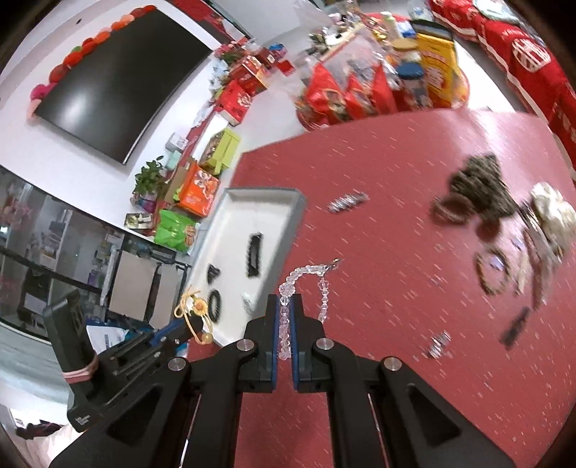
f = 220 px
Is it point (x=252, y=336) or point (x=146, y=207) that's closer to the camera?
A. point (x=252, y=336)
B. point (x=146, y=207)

A. point (x=252, y=336)

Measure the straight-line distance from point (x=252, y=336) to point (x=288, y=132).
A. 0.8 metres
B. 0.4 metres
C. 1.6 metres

C. 1.6 metres

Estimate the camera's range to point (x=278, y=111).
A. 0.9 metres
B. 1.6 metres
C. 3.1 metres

B. 1.6 metres

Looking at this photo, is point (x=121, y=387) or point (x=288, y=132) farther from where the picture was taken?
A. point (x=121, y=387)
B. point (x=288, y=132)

B. point (x=288, y=132)

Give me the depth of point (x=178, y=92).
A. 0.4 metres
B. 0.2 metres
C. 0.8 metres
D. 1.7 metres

D. 1.7 metres

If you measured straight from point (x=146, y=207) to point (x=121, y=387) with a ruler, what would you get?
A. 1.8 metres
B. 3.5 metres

A. 1.8 metres

